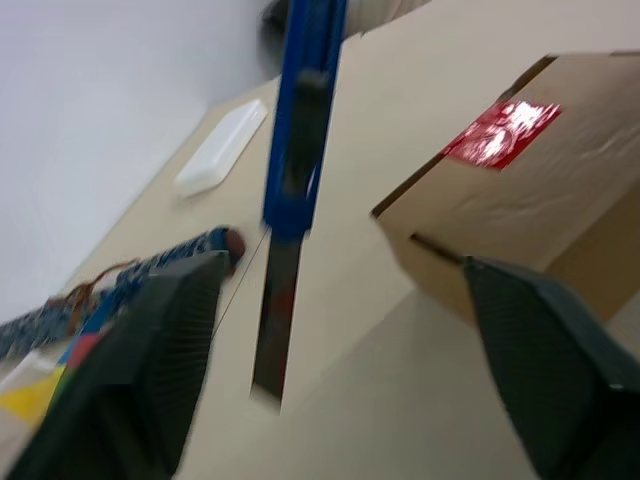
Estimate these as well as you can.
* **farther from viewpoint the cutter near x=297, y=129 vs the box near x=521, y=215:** box
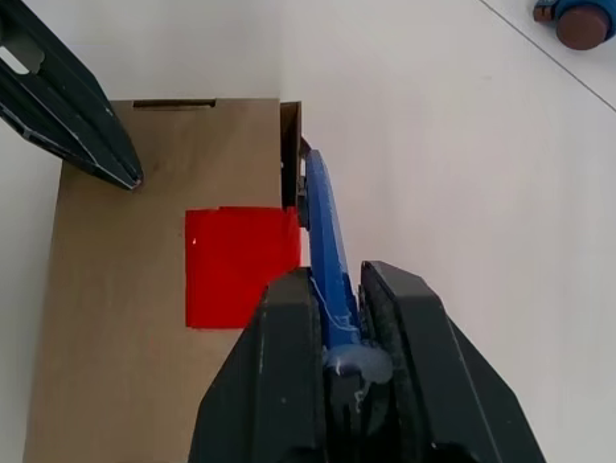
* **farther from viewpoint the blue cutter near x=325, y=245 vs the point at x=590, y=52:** point at x=590, y=52
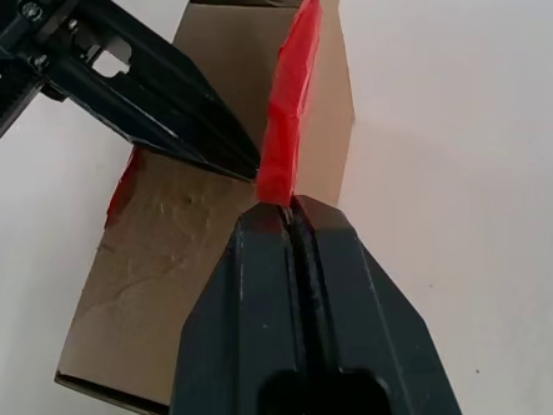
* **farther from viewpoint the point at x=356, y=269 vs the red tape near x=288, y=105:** red tape near x=288, y=105
